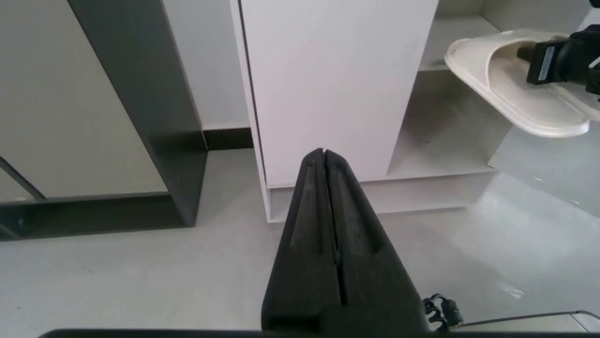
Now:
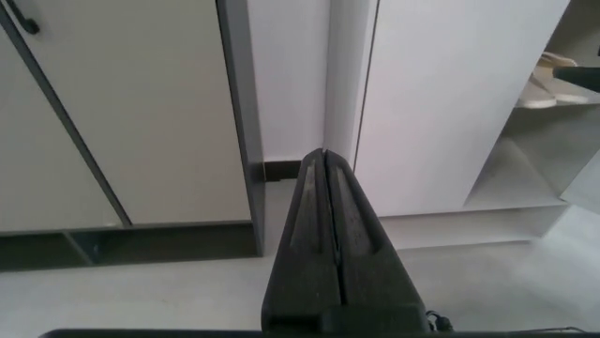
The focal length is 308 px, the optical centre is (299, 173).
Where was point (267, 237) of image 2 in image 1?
[201, 207]
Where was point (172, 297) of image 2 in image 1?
[98, 268]
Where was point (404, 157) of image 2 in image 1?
[310, 125]
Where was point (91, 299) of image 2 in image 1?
[19, 272]
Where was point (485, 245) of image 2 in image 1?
[420, 212]
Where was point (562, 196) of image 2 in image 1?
[489, 163]
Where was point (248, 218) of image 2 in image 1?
[164, 190]
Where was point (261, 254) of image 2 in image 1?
[191, 225]
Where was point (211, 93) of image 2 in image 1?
[77, 62]
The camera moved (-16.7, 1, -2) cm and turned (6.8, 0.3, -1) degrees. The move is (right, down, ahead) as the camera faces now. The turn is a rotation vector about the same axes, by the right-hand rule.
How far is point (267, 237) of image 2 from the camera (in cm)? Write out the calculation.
Same point in image 1: (201, 207)
Lens distortion: small
Without the rotation = (201, 207) rotated by (-6.8, -0.3, 1) degrees = (196, 243)
Disparity in x = 196 - 267 = -71 px
Pixels from centre = 196 - 299 = -103 px
Depth = (focal length · move right - pixels from centre · move ahead) / disparity = (308 · (-16.7) - (-103) · (-2)) / (-71) = (-5143.6 - 206) / (-71) = -5349.6 / (-71) = 75.3 cm
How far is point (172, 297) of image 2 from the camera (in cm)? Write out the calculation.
Same point in image 1: (98, 268)
Lens distortion: small
Without the rotation = (98, 268) rotated by (-6.8, -0.3, 1) degrees = (85, 306)
Disparity in x = 85 - 172 = -87 px
Pixels from centre = 85 - 299 = -214 px
Depth = (focal length · move right - pixels from centre · move ahead) / disparity = (308 · (-16.7) - (-214) · (-2)) / (-87) = (-5143.6 - 428) / (-87) = -5571.6 / (-87) = 64.0 cm
